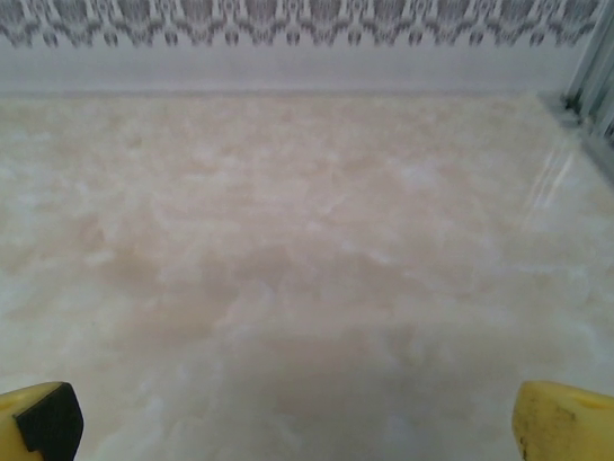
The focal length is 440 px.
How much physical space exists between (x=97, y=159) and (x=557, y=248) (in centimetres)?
34.1

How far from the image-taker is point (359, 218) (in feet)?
0.999

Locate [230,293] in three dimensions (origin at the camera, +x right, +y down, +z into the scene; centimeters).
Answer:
(-4.4, 3.6, 25.5)

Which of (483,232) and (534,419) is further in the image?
(483,232)

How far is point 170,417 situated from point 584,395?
175mm

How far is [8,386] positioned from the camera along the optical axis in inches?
8.30

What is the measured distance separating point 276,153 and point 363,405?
8.44 inches

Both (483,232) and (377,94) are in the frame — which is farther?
(377,94)

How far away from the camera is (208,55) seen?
1.452ft

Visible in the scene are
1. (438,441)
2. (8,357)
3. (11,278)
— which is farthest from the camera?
(11,278)

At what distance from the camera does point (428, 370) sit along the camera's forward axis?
0.223 metres

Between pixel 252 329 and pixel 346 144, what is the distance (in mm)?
192

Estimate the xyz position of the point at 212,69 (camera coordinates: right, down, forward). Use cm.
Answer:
(-9.7, -16.4, 45.1)

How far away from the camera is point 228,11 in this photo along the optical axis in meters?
0.415

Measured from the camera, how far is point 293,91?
0.457m

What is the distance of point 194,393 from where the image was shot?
21.1cm

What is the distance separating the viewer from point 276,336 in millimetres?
235

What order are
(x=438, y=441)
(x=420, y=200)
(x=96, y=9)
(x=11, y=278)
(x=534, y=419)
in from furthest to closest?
(x=96, y=9), (x=420, y=200), (x=11, y=278), (x=438, y=441), (x=534, y=419)

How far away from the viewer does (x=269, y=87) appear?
0.461 meters

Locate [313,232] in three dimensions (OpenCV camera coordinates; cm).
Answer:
(0.4, 0.2, 29.3)

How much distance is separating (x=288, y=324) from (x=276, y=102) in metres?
0.250

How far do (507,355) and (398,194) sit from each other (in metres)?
0.136
